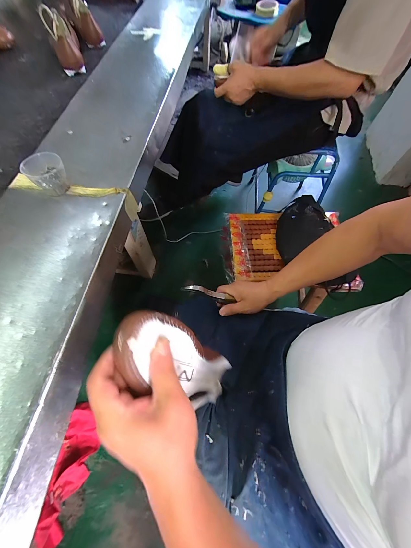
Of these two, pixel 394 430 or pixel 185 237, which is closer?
pixel 394 430

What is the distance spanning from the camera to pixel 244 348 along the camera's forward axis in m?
0.44

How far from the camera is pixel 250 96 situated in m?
0.67

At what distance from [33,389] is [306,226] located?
2.244ft

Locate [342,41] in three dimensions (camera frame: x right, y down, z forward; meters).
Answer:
(0.304, -0.515, 0.482)

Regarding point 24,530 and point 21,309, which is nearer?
point 24,530

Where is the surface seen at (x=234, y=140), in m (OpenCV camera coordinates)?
(0.098, -0.453, 0.737)

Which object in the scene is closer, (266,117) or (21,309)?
(21,309)

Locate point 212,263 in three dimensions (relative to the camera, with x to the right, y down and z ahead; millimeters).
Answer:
(35, -55, 1094)

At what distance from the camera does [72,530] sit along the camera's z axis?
674 millimetres

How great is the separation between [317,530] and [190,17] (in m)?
1.52

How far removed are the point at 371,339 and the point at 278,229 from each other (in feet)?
1.48

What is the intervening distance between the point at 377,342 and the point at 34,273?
0.49 metres

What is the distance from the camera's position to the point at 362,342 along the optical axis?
271mm

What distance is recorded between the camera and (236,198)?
1227mm

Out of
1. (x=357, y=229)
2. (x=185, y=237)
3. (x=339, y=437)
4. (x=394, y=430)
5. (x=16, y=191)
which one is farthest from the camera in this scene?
(x=185, y=237)

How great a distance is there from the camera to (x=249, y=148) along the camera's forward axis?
750 mm

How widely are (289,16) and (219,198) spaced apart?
2.368 feet

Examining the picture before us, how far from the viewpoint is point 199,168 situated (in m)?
0.86

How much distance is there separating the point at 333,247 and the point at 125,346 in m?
0.36

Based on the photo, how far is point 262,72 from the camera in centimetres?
60.3

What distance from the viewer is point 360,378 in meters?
0.25

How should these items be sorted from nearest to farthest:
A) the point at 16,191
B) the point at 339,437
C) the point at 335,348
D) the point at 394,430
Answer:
1. the point at 394,430
2. the point at 339,437
3. the point at 335,348
4. the point at 16,191
